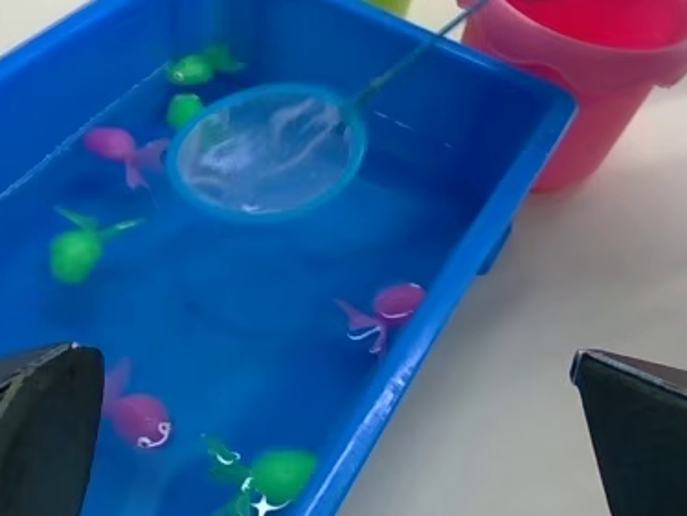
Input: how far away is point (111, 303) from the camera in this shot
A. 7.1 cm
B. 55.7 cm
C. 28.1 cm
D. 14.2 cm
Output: C.
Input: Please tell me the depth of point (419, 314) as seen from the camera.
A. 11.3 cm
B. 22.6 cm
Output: B.
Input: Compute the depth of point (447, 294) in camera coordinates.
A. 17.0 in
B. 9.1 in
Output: B.
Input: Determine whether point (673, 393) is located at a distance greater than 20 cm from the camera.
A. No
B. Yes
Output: A.
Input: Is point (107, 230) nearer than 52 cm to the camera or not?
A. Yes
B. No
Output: A.
